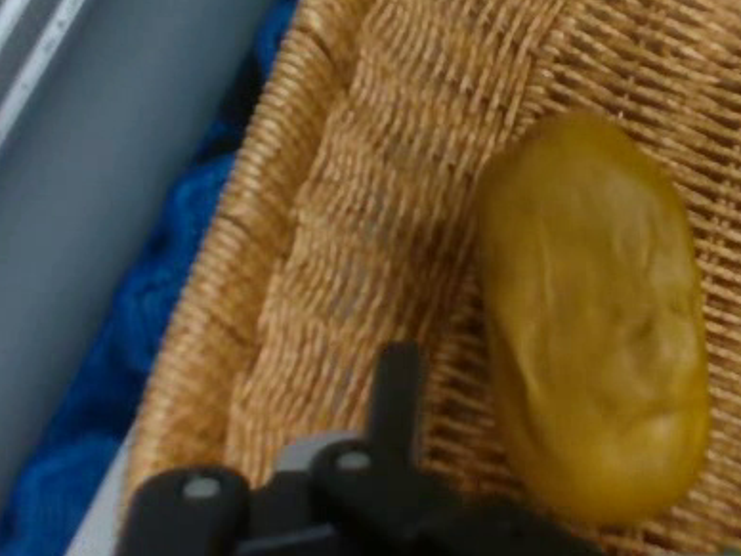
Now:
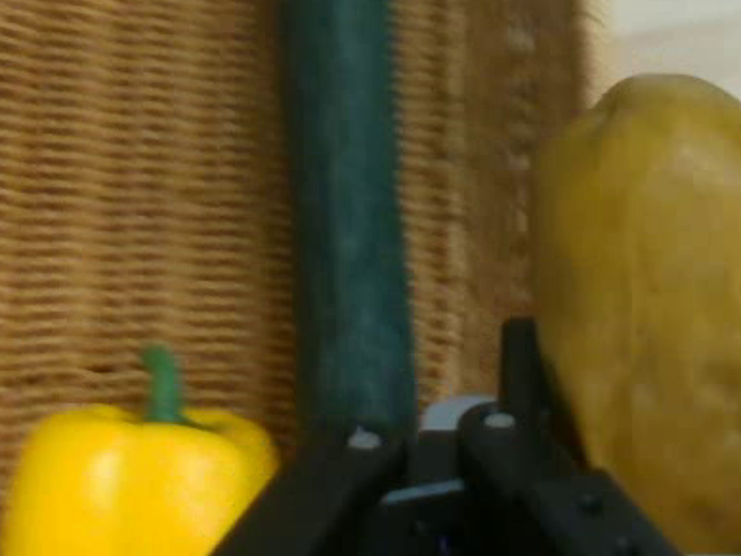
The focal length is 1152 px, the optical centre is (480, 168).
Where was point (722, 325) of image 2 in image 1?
out of view
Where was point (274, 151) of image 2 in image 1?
out of view
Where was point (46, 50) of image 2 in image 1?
[623, 82]
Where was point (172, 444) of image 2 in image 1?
out of view
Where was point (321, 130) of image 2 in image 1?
out of view
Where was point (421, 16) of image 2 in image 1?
out of view
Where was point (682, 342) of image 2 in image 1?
out of view
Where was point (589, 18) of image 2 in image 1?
out of view
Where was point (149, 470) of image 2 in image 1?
out of view
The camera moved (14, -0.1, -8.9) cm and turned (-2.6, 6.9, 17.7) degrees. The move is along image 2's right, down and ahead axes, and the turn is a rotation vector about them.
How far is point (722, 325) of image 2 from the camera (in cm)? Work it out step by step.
Match in image 1: out of view, so can't triangulate
Estimated depth ≈ 14.7 cm
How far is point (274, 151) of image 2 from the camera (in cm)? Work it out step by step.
Match in image 1: out of view, so can't triangulate
Estimated depth ≈ 38.8 cm
